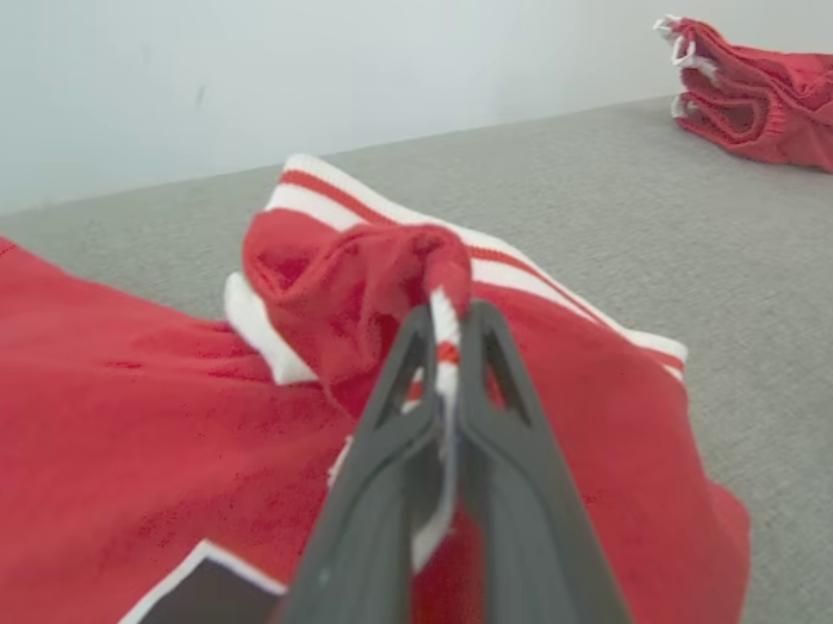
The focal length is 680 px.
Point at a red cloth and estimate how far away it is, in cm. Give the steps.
Pixel: (780, 105)
Edge pixels: (774, 163), (801, 53)
Span in pixels = sqrt((801 - 774)^2 + (163 - 53)^2) = 113 px
Physical span: about 7.2 cm
Distance = focal length * physical span / span in pixels = 680 * 7.2 / 113 = 43.3 cm
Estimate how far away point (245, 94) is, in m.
0.549
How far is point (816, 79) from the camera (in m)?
0.428
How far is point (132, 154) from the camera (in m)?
0.527
